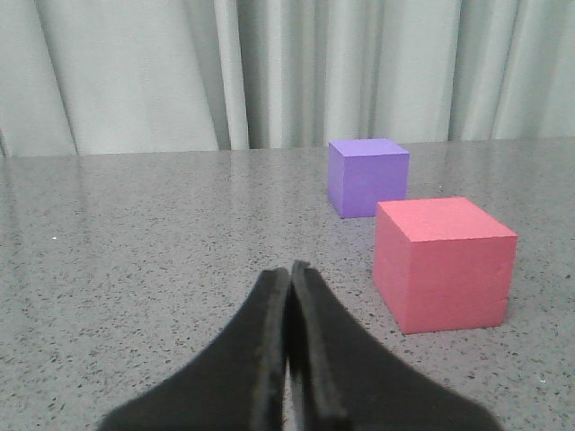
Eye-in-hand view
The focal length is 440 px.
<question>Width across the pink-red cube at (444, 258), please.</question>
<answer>0.084 metres</answer>
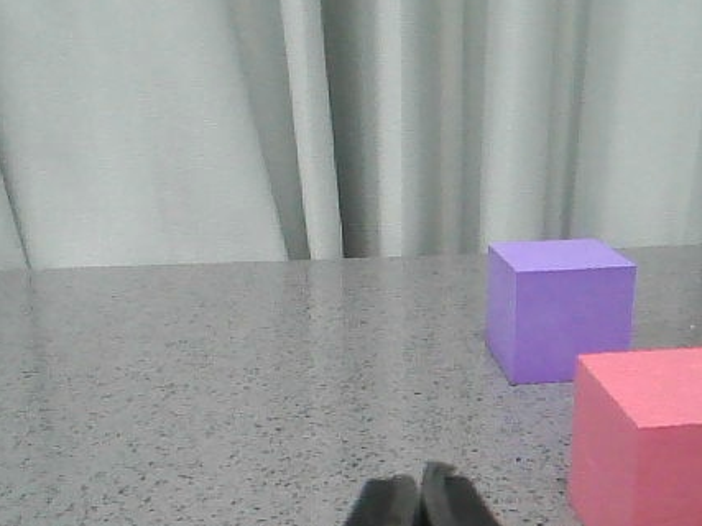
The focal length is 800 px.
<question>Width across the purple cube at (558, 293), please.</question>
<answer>0.078 metres</answer>
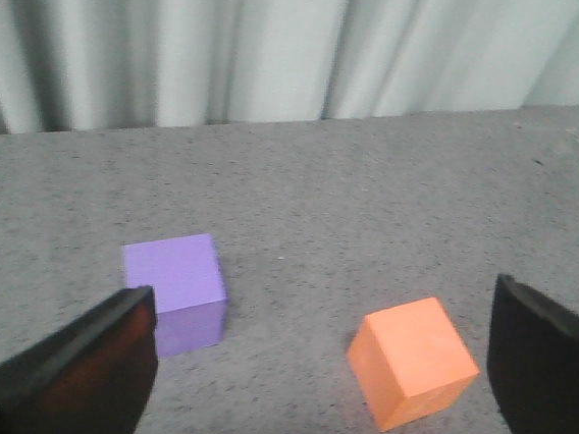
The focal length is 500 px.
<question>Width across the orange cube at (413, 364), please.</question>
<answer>0.081 metres</answer>
